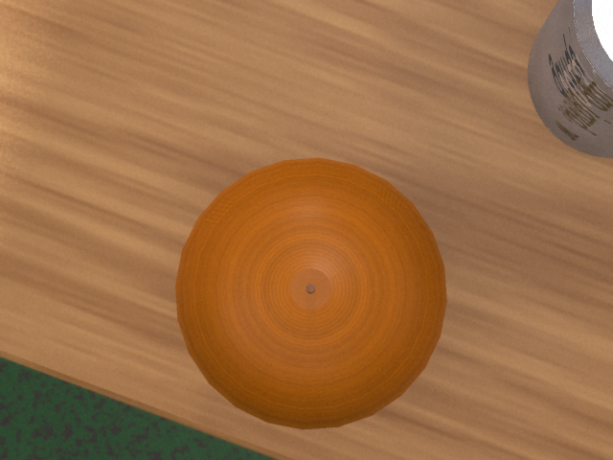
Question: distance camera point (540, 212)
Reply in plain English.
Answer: Somewhere near 0.684 m.

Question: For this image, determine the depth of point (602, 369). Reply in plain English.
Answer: Close to 0.681 m.

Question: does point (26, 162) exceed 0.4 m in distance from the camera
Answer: Yep.

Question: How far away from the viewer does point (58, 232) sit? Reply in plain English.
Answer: Close to 0.685 m.

